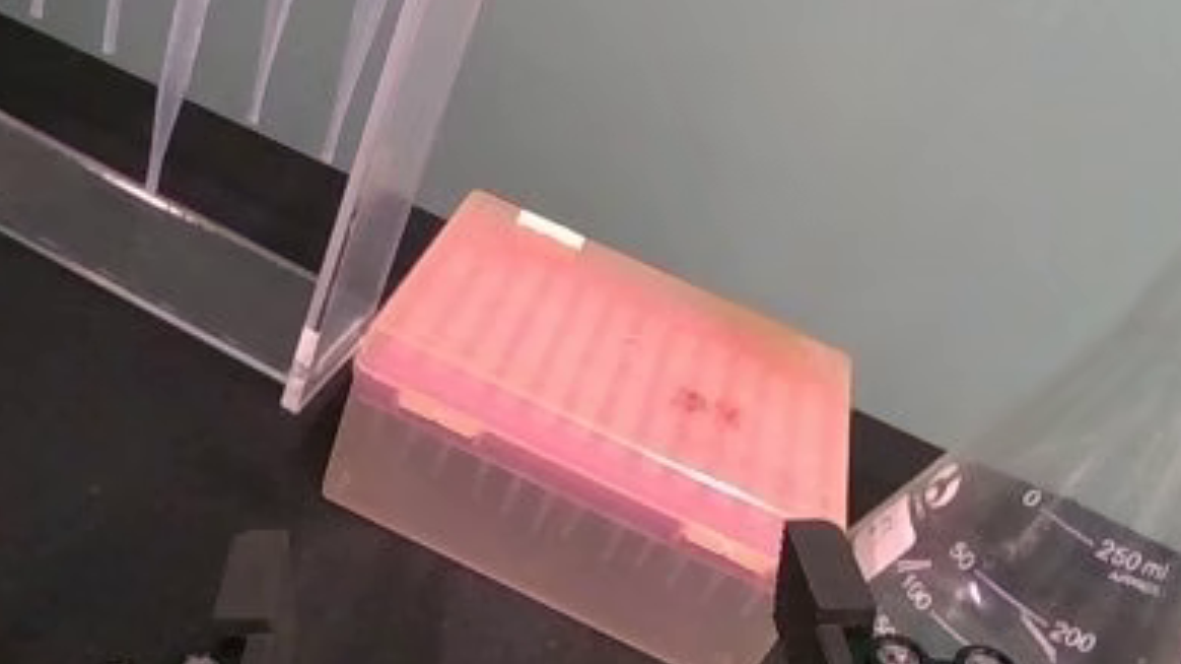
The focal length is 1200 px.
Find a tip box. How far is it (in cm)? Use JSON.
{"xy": [585, 434], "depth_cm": 27.8}
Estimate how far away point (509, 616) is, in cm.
29.3
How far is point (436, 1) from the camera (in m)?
0.29
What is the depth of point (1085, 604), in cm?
26.4
